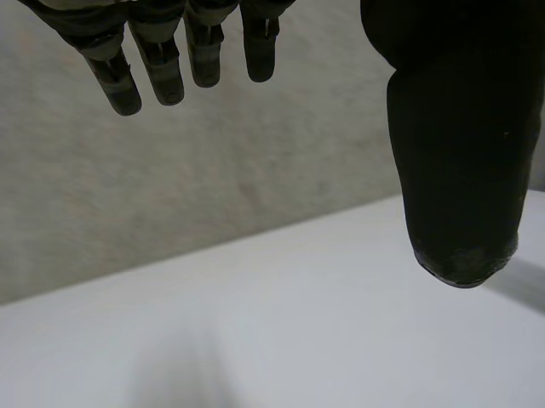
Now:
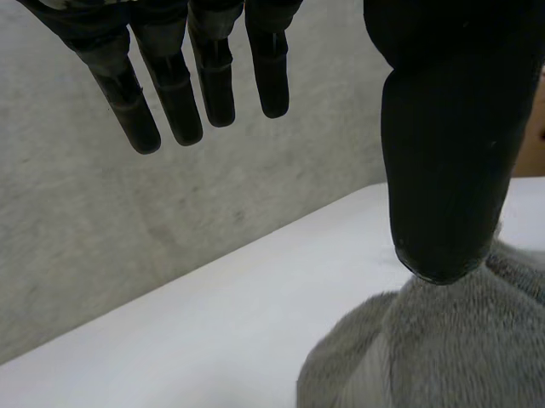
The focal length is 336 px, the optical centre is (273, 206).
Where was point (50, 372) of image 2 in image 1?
[147, 293]
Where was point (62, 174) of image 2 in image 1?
[174, 121]
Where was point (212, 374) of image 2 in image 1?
[287, 331]
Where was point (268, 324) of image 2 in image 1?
[342, 298]
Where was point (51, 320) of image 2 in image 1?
[148, 248]
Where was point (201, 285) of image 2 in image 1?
[278, 246]
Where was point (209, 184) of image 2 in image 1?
[301, 151]
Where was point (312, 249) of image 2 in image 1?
[391, 234]
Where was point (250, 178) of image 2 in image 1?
[341, 151]
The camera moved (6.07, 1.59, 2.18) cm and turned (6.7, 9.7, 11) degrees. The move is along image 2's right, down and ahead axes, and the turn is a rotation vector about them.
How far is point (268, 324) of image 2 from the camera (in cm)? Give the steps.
Same point in image 1: (342, 298)
Lens distortion: small
Corrected for the turn = (342, 298) rotated by (-6.7, -9.7, -11) degrees = (306, 329)
Disparity in x = 306 − 268 = 38 px
Pixels from centre = 306 − 273 = 33 px
Depth = (focal length × move right − pixels from centre × move ahead) / disparity = (336 × 6.07 − 33 × 2.18) / 38 = (2039.52 − 71.94) / 38 = 1967.58 / 38 = 51.8 cm
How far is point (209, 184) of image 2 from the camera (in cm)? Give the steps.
Same point in image 1: (301, 151)
Lens distortion: small
Corrected for the turn = (301, 151) rotated by (-6.7, -9.7, -11) degrees = (237, 192)
Disparity in x = 237 − 209 = 28 px
Pixels from centre = 237 − 273 = -36 px
Depth = (focal length × move right − pixels from centre × move ahead) / disparity = (336 × 6.07 − (-36) × 2.18) / 28 = (2039.52 − (-78.48)) / 28 = 2118 / 28 = 75.6 cm
